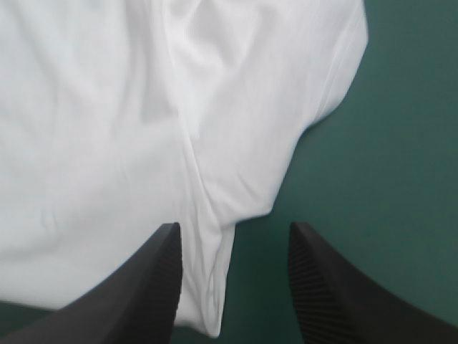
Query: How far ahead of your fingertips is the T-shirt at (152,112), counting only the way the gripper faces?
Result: 0.130 m.
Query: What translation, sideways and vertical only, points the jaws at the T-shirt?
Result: Left 0.053 m / up 0.016 m.
